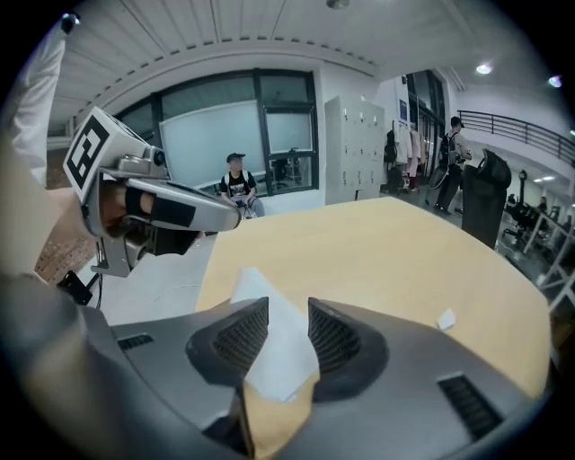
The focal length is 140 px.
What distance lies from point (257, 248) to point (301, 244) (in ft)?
0.43

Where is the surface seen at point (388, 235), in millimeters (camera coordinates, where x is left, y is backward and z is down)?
(-331, -382, 8)

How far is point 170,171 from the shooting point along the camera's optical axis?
165.2 centimetres

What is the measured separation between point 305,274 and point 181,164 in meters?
2.44

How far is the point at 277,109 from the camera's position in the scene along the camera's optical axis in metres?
1.70

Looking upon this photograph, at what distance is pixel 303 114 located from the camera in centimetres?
183.1

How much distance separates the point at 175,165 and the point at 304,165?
215.2cm

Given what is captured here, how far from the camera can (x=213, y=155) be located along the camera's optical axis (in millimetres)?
1781

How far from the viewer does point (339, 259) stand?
329 mm

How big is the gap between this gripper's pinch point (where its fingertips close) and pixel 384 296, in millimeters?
242

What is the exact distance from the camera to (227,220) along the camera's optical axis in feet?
0.41

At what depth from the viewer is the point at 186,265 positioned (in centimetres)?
166.1

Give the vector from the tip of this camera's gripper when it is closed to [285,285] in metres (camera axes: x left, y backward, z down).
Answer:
(-0.005, -0.174, 0.058)

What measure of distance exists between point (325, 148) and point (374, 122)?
842mm

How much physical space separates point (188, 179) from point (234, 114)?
48.35 inches

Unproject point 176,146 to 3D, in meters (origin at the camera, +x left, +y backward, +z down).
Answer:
(1.634, -1.504, -1.288)

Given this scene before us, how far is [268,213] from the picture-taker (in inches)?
77.53

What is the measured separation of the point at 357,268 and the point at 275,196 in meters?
2.25

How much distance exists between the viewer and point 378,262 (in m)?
0.30

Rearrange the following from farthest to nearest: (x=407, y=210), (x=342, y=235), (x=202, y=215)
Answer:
(x=407, y=210), (x=342, y=235), (x=202, y=215)

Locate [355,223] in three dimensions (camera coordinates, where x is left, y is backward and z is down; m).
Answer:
(-0.254, -0.470, -0.037)

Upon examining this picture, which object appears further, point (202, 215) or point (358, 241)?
point (358, 241)

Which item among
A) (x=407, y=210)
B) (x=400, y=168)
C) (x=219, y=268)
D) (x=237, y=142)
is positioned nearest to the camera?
(x=219, y=268)

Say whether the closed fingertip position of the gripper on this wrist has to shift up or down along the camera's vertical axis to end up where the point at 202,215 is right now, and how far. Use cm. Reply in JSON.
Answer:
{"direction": "up", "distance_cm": 6.9}

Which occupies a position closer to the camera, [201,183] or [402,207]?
[402,207]

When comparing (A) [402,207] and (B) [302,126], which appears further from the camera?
(B) [302,126]

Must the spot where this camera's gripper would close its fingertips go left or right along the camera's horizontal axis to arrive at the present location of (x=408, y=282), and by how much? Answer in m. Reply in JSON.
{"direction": "right", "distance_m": 0.275}
